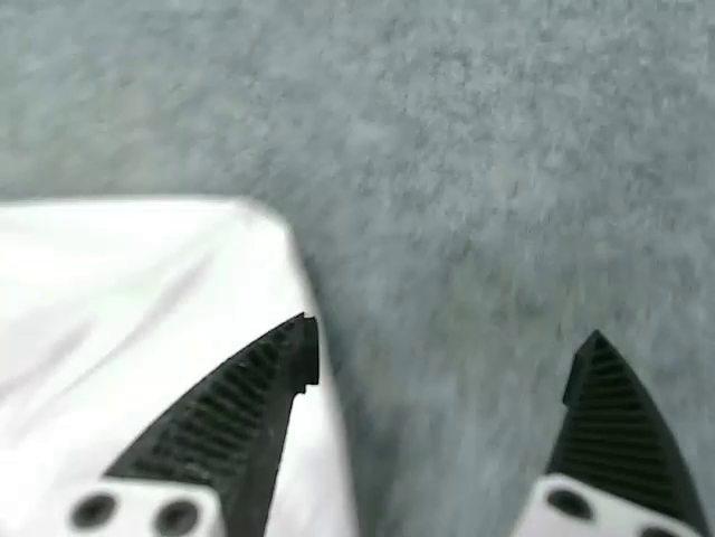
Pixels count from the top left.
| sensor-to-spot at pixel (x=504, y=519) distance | 16.9cm |
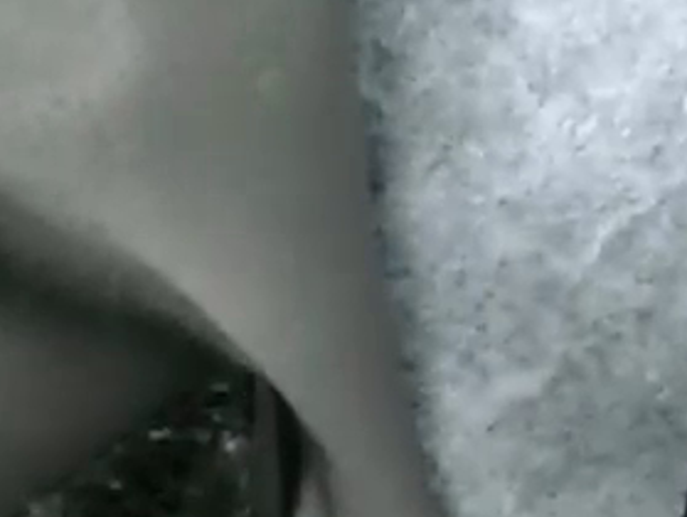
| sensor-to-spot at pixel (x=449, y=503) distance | 12.9cm |
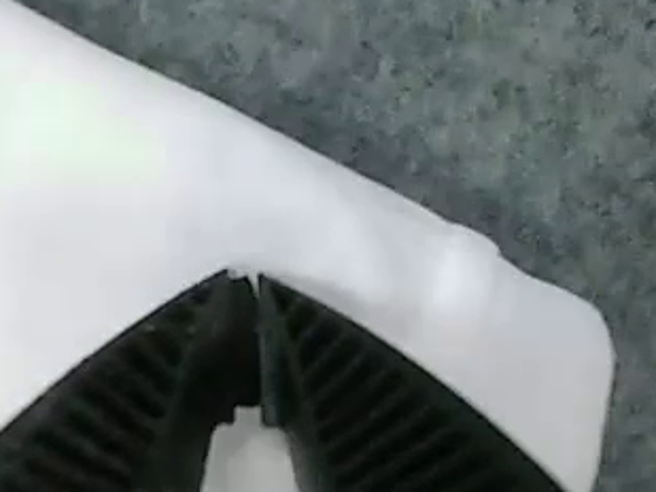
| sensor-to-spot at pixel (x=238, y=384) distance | 12.9cm |
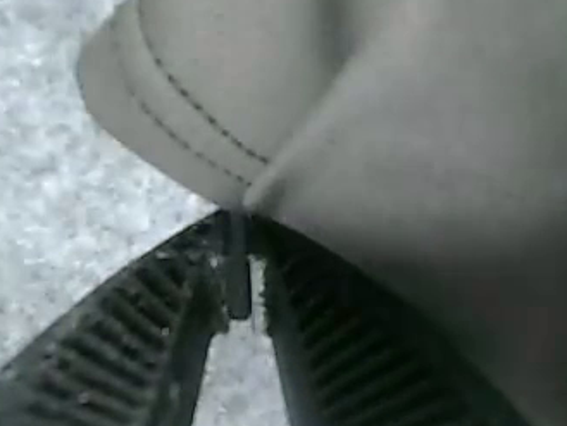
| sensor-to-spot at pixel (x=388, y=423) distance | 9.0cm |
